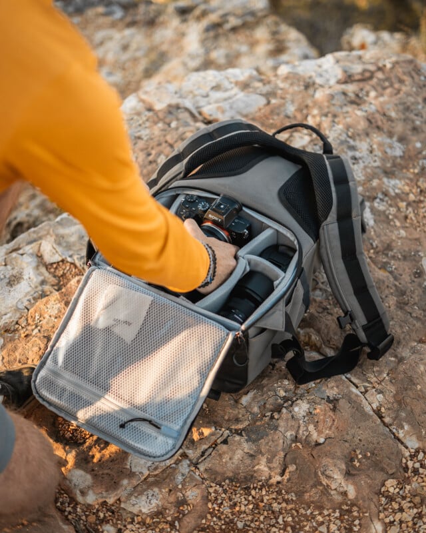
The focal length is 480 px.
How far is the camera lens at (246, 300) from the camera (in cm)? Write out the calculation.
Endpoints: (266, 275), (226, 318)
Physical size ~ 24.0 cm
Apparent size = sqrt((266 - 226)**2 + (318 - 275)**2) = 59 px
Distance from the camera = focal length * physical size / apparent size = 480 * 24.0 / 59 = 195.3 cm
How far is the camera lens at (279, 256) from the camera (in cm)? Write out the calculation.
Endpoints: (261, 251), (287, 268)
Physical size ~ 13.9 cm
Apparent size = sqrt((287 - 261)**2 + (268 - 251)**2) = 31 px
Distance from the camera = focal length * physical size / apparent size = 480 * 13.9 / 31 = 215.2 cm
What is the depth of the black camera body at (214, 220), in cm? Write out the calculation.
Endpoints: (179, 205), (251, 230)
Physical size ~ 35.1 cm
Apparent size = sqrt((251 - 179)**2 + (230 - 205)**2) = 76 px
Distance from the camera = focal length * physical size / apparent size = 480 * 35.1 / 76 = 221.7 cm
